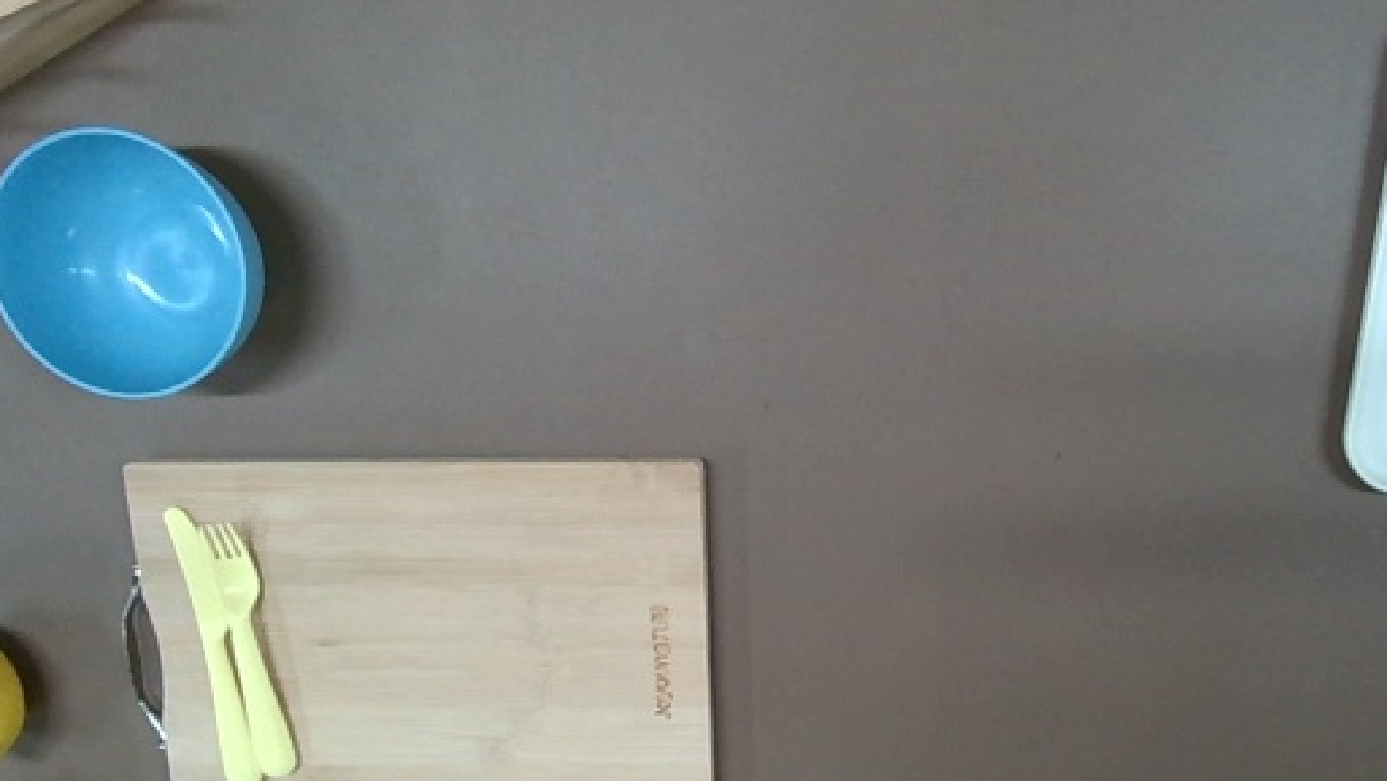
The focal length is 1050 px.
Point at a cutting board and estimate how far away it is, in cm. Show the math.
Location: (485, 631)
Opposite edges: (161, 656), (707, 653)
Size in pixels = sqrt((707 - 161)^2 + (656 - 653)^2) = 546 px
True size ≈ 32.4 cm
Distance = focal length * true size / size in pixels = 1050 * 32.4 / 546 = 62.3 cm
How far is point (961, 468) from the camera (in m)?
0.597
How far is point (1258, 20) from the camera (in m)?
0.545
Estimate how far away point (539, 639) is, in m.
0.608
